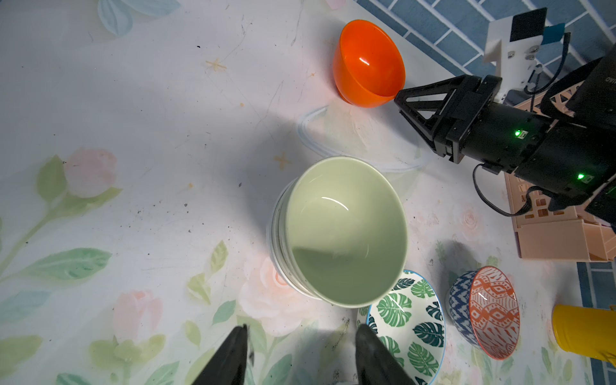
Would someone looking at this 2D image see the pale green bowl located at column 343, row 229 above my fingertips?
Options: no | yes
yes
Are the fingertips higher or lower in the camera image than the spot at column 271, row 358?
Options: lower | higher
higher
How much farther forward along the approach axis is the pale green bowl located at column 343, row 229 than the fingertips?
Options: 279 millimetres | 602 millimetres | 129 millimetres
129 millimetres
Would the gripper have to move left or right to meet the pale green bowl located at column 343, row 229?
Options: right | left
right
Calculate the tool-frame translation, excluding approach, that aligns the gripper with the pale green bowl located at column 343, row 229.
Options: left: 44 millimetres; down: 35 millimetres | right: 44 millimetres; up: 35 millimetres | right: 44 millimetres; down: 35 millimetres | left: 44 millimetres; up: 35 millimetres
right: 44 millimetres; down: 35 millimetres
